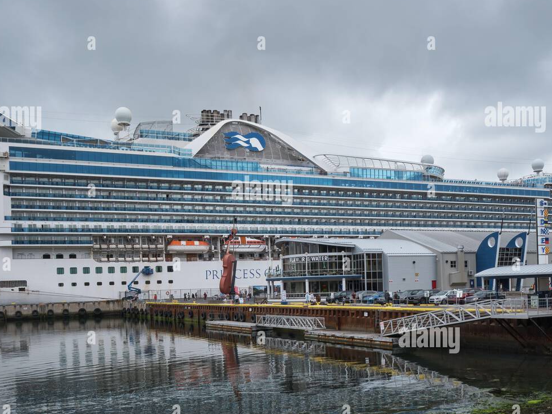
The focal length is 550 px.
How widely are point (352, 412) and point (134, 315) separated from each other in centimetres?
5082

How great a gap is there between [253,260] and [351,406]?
58.8m

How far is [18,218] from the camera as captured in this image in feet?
220

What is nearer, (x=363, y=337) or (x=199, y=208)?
(x=363, y=337)

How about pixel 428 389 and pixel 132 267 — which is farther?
pixel 132 267

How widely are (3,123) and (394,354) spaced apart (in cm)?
5784

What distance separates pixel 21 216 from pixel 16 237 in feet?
9.42

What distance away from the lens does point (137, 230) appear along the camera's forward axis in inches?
2892

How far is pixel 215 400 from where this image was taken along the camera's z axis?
2324 centimetres

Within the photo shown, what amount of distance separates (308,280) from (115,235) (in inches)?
1066

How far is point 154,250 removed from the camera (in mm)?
74637

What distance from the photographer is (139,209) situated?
74876mm

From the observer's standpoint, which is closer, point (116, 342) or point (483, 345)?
point (483, 345)

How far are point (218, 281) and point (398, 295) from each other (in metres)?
34.9

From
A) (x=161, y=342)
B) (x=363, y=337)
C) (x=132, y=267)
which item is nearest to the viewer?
(x=363, y=337)

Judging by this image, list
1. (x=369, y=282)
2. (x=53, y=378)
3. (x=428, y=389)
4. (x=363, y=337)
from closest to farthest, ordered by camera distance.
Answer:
(x=428, y=389)
(x=53, y=378)
(x=363, y=337)
(x=369, y=282)

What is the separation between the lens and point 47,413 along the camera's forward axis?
21.6 m

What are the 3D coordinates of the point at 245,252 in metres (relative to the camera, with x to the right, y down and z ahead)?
(-4.28, 6.45, 78.56)

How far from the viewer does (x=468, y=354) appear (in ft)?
105

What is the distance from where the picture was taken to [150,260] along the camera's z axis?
73788mm

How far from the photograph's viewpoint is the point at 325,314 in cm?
4471

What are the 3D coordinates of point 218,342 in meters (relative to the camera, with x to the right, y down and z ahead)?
(-4.53, 10.71, 43.55)

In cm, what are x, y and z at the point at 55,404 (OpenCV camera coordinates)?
(-938, 839, 2316)
